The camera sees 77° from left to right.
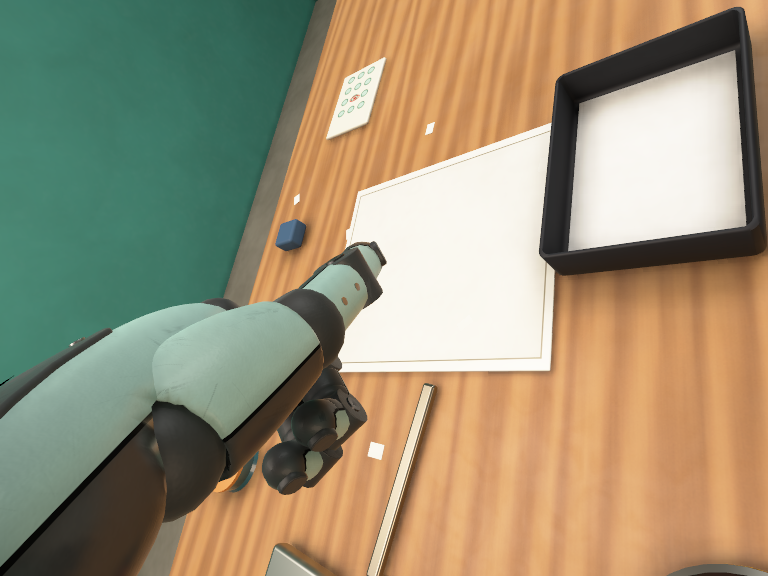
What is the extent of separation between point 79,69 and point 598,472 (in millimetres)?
2729

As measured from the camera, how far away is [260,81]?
9.996 feet

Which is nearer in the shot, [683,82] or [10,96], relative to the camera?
[683,82]

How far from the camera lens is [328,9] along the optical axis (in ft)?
10.786

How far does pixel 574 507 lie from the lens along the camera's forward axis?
1.392 feet

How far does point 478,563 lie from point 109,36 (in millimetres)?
2847

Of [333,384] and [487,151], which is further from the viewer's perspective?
[487,151]

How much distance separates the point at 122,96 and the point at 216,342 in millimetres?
2814

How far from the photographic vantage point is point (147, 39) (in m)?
2.530

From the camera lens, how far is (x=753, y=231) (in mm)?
374

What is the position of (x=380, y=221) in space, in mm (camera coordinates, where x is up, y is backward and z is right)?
(106, -765, -6)

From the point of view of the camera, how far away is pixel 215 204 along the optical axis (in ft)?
8.884

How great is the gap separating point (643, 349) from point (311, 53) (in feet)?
10.715

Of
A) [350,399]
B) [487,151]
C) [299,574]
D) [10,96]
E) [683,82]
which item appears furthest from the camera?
[10,96]

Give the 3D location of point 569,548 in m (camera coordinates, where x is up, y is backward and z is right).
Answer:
(-0.225, -0.415, 0.160)

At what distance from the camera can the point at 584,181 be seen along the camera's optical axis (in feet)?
1.760

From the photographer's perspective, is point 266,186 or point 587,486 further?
point 266,186

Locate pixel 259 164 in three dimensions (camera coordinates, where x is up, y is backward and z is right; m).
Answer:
(0.761, -2.964, -0.767)

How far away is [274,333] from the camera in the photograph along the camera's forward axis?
3.51 inches

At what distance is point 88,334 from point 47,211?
1.851ft

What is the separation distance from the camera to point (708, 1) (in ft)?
1.737

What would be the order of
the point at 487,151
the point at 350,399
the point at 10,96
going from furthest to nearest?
the point at 10,96 → the point at 487,151 → the point at 350,399

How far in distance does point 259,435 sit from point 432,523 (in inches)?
19.18
